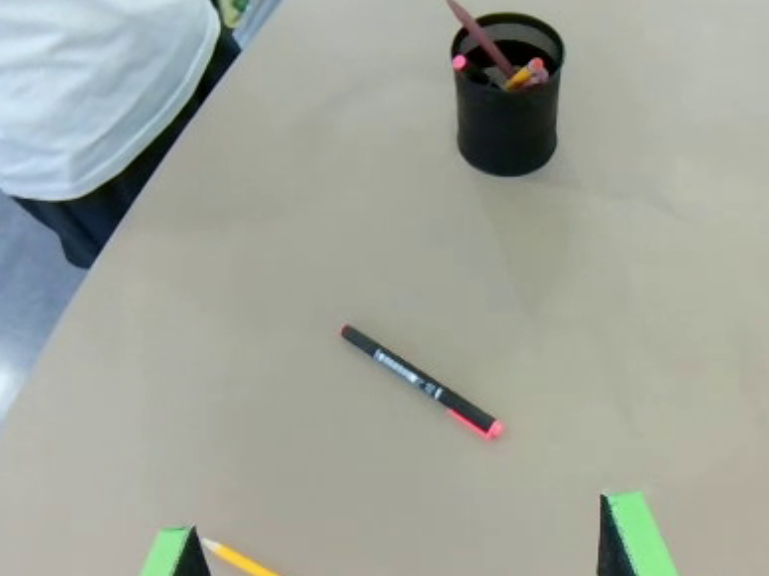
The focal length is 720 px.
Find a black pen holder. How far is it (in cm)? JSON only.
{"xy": [505, 136], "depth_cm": 51.9}
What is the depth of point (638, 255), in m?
0.518
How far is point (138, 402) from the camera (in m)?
0.519
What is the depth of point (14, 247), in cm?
182.4
